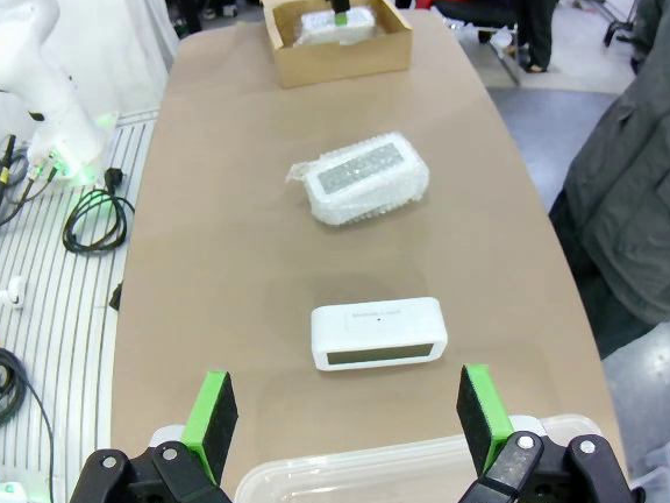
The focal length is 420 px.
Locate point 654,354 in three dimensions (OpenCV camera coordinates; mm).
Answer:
(1251, 397, 1292)

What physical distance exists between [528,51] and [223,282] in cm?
248.3

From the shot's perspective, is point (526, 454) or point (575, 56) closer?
point (526, 454)

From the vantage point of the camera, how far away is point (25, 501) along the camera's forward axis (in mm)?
447

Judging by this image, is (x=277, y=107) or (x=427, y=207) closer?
(x=427, y=207)

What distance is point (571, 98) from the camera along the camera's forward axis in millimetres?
2085

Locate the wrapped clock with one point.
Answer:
(363, 177)

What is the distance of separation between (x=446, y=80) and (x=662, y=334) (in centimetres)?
143.7

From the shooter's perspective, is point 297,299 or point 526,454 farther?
point 297,299

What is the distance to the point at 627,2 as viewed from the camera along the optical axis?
2.895 m

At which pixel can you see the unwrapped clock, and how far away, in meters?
(379, 332), 0.403 meters

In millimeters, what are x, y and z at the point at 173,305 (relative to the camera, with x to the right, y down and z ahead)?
(-203, 67, 507)

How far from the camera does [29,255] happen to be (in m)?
0.724

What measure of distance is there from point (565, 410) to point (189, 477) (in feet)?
1.514

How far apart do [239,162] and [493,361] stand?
0.455 metres

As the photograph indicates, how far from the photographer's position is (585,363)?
1.436 ft

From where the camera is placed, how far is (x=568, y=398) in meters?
0.419

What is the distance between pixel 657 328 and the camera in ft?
4.419

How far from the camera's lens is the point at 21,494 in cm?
45.2
